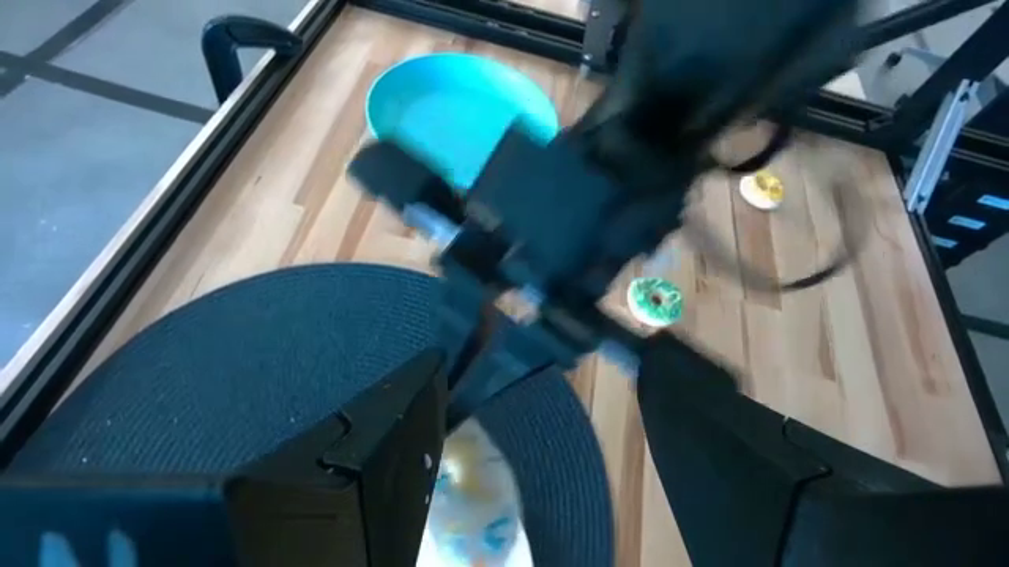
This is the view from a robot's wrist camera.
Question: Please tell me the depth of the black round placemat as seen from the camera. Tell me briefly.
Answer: Maybe 36.4 cm.

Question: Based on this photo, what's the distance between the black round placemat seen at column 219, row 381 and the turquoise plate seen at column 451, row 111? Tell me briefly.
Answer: ~36.7 cm

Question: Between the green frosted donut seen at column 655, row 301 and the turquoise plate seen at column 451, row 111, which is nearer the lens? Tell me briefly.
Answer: The green frosted donut is nearer the lens.

